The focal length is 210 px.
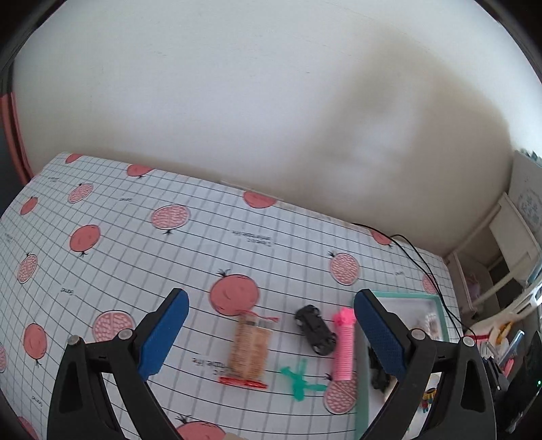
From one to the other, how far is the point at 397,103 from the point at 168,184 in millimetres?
478

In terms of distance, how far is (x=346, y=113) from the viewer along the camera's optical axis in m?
0.325

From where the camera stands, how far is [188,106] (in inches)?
13.99

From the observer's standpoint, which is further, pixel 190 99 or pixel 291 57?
pixel 190 99

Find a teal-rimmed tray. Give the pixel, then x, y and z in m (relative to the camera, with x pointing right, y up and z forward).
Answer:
[361,389], at (0.124, -0.212, 0.199)

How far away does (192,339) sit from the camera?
0.720 ft

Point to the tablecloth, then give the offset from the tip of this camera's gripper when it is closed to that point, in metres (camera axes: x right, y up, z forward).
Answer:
[112, 244], offset (-0.256, 0.015, 0.137)

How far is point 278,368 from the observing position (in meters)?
0.220

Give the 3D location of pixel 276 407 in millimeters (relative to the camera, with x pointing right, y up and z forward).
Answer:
(8, -211, 184)

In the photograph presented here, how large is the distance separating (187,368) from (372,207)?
0.496 meters

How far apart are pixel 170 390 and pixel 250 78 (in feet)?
1.621

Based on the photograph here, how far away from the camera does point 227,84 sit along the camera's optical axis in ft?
1.044

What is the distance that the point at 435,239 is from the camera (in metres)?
0.487

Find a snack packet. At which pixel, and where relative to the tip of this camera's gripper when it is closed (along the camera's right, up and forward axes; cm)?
(250,349), offset (-2.2, -9.8, 7.8)

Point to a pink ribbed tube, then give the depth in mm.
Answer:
[345,344], 233 mm

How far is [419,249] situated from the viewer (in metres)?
0.438

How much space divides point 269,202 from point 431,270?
436 mm

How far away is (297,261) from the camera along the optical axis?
0.335m

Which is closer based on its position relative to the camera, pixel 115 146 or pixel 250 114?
pixel 250 114

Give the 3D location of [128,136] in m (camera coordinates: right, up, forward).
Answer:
(-0.373, 0.253, 0.412)

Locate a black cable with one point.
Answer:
(435,284)

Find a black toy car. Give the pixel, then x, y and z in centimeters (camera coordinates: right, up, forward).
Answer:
[316,328], at (5.9, -12.3, 24.1)
